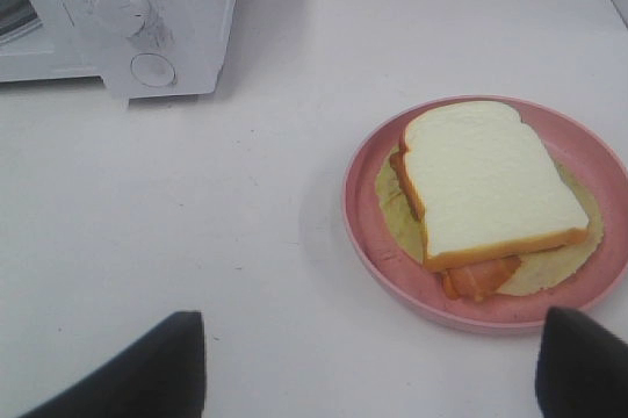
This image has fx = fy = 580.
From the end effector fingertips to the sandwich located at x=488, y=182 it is 28.6 cm.
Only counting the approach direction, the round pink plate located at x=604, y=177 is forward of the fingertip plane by 30.6 cm.
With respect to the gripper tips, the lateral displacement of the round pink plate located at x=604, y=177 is 17.9 cm right.
